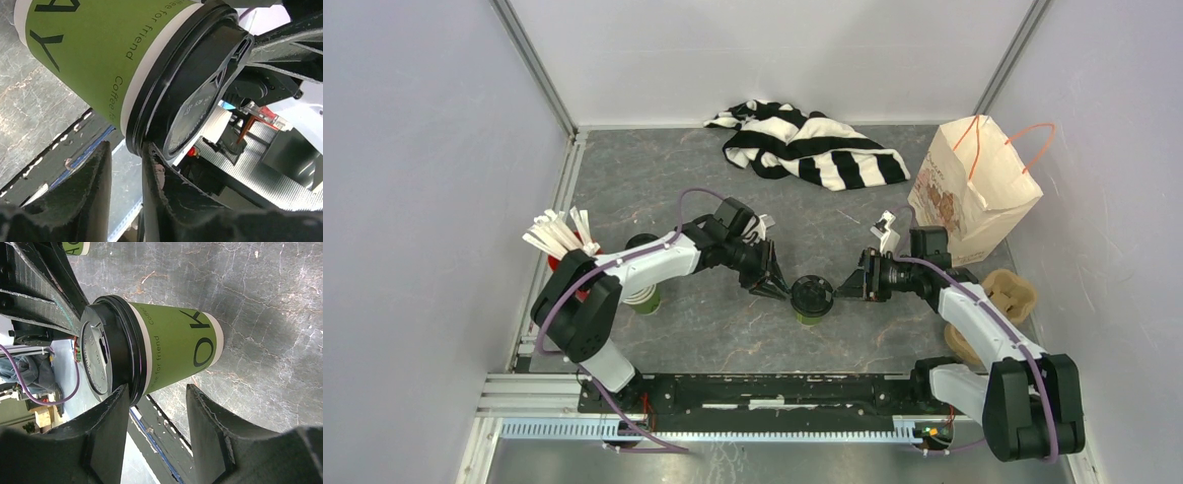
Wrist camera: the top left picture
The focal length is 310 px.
> What's the lateral misalignment of the cup located at column 99, row 32 relative to the jaws? No need to be exact.
Estimate: 1 cm left.
> Given the gripper's current pointing direction, how far ahead of the fingertips is the cup located at column 99, row 32? No need to be exact.
Around 4 cm forward.
